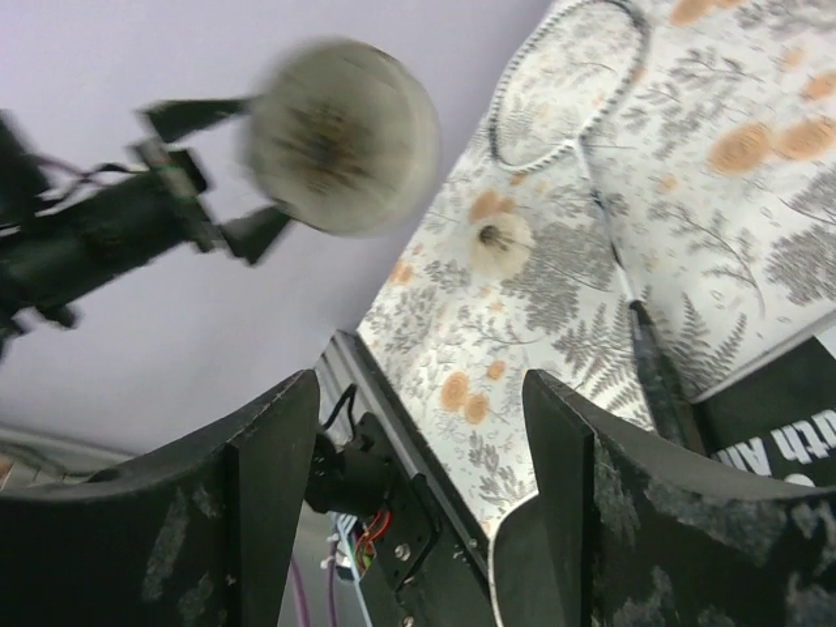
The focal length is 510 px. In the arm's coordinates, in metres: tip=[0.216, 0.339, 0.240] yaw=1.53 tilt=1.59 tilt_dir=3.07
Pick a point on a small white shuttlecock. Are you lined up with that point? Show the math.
Small white shuttlecock: at (344, 124)
Going straight down, the gripper lands at: (768, 543)
Gap right in the image ≈ 0.009 m (measured parallel to the ground, though from here the point appears left of the landing spot)
Gap up in the image ≈ 0.093 m
Image right, in the arm's axes = (cos(yaw), sin(yaw)) = (cos(1.53), sin(1.53)) = (0.041, 0.999)
Image up, in the arm's axes = (-sin(yaw), cos(yaw)) = (-0.999, 0.041)
Move = gap right * image right + gap up * image up = 0.009 * (0.041, 0.999) + 0.093 * (-0.999, 0.041) = (-0.093, 0.013) m
Target = tip + move = (0.216, 0.339) + (-0.093, 0.013) = (0.123, 0.352) m
Length of the move = sqrt((-0.093)^2 + 0.013^2) = 0.094 m
Lined up (within 0.02 m)? 0.094 >= 0.02, so no
